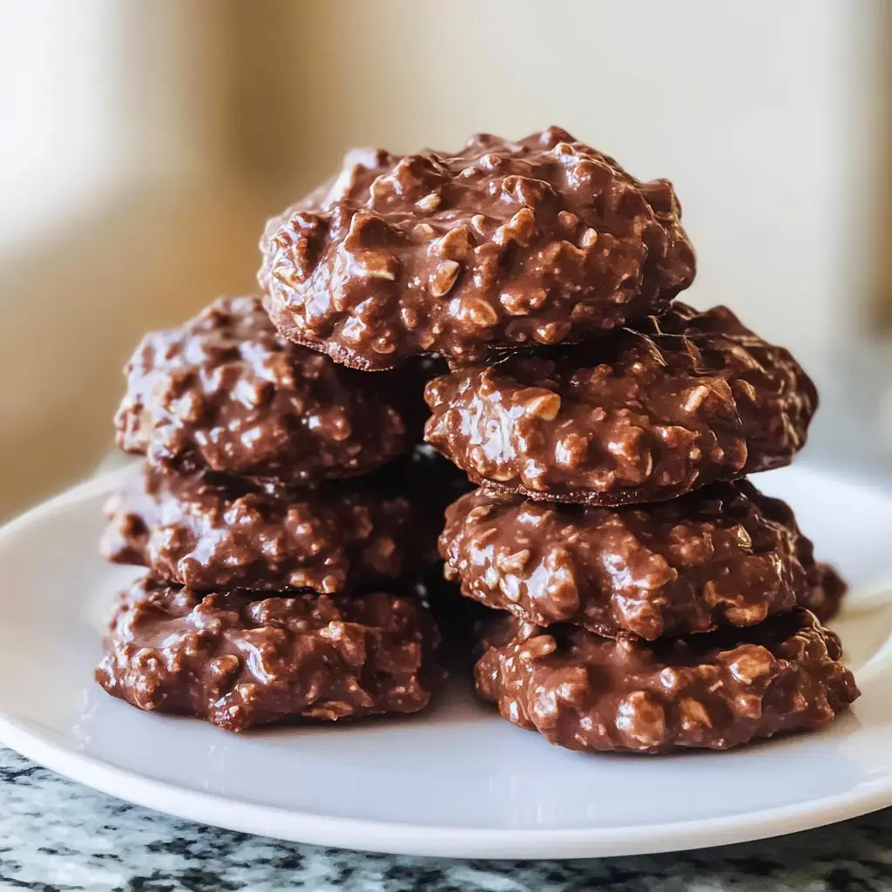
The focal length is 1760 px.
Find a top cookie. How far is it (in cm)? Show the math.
Location: (474, 253)
Endpoints: (260, 273), (680, 227)
Apparent size = sqrt((680 - 260)^2 + (273 - 227)^2) = 423 px
Real size: about 6.6 cm
Depth = focal length * real size / apparent size = 1760 * 6.6 / 423 = 27.5 cm
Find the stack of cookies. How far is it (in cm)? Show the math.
Location: (525, 422)
Endpoints: (118, 428), (787, 508)
Apparent size = sqrt((787 - 118)^2 + (508 - 428)^2) = 674 px
Real size: about 10.8 cm
Depth = focal length * real size / apparent size = 1760 * 10.8 / 674 = 28.2 cm
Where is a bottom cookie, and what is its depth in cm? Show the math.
Location: (665, 684)
Endpoints: (477, 684), (854, 684)
Apparent size = 854 - 477 = 377 px
Real size: about 5.8 cm
Depth = focal length * real size / apparent size = 1760 * 5.8 / 377 = 27.1 cm
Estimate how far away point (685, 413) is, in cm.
27.4
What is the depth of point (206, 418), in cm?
29.9
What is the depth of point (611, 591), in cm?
27.2
